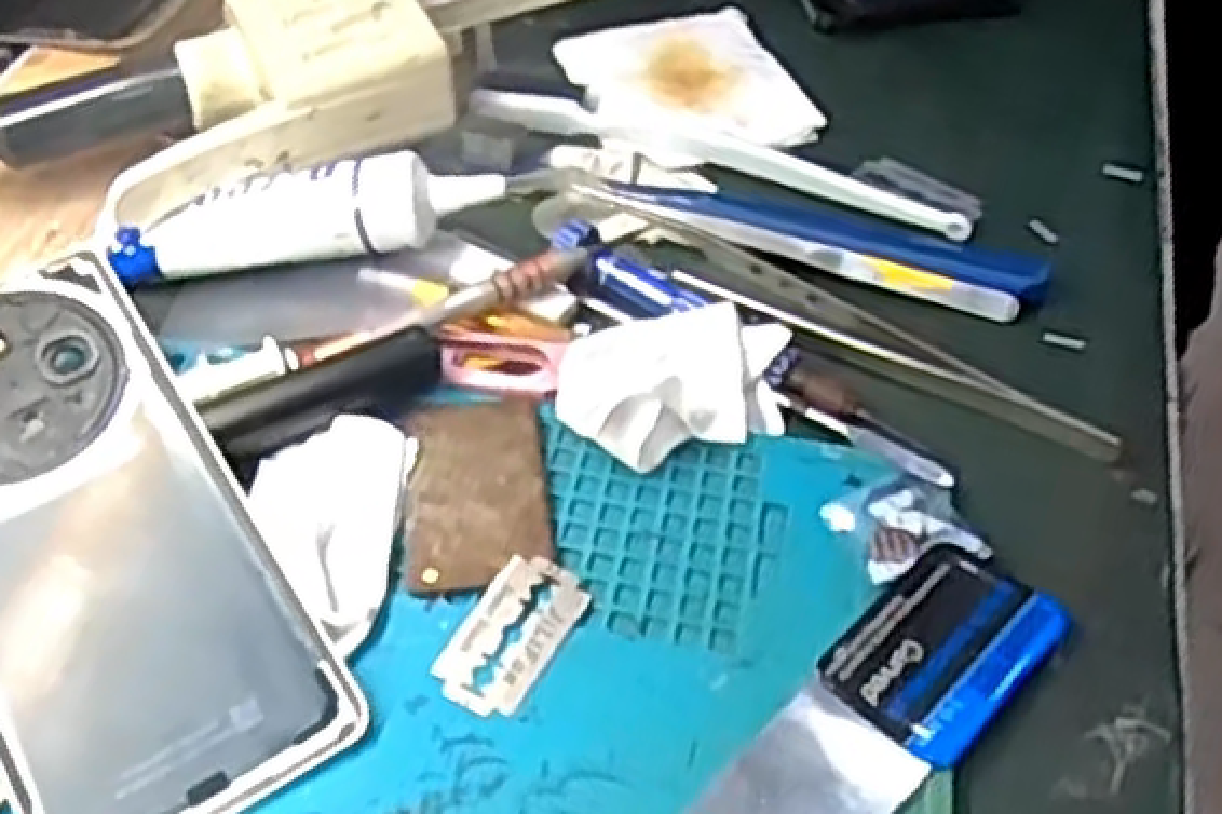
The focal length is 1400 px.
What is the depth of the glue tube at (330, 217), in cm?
43.5
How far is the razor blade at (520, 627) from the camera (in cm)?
33.0
